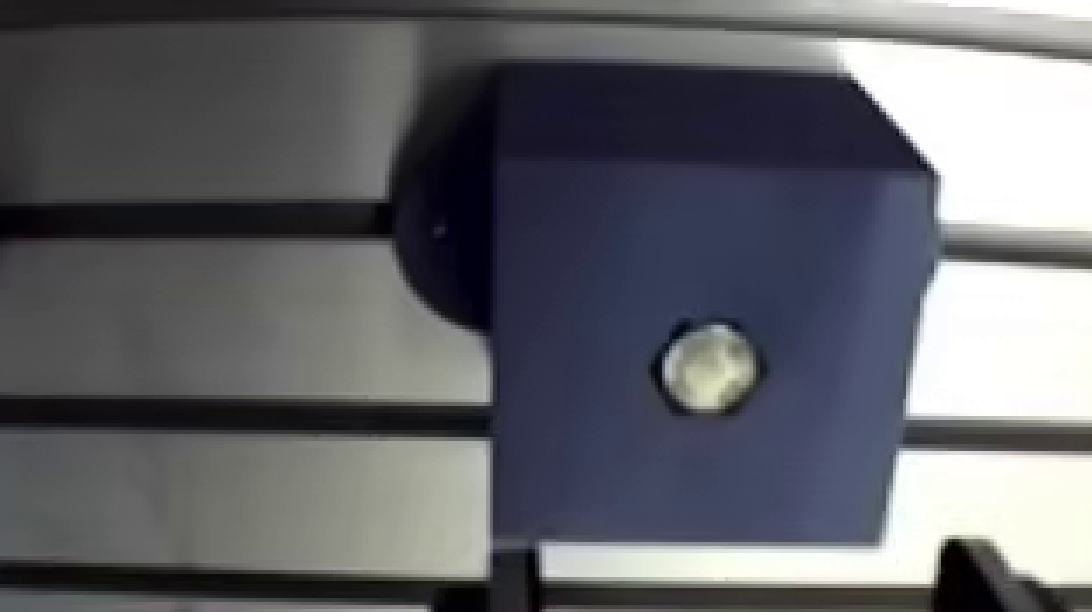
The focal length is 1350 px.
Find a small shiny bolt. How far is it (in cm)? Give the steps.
Location: (708, 368)
Opposite edges: (659, 368), (761, 368)
Apparent span = 761 - 659 = 102 px
True span ~ 1.8 cm
Depth = focal length * true span / apparent span = 1350 * 1.8 / 102 = 23.8 cm
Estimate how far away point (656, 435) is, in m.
0.238
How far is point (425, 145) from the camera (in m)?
0.284
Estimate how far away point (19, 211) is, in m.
0.299
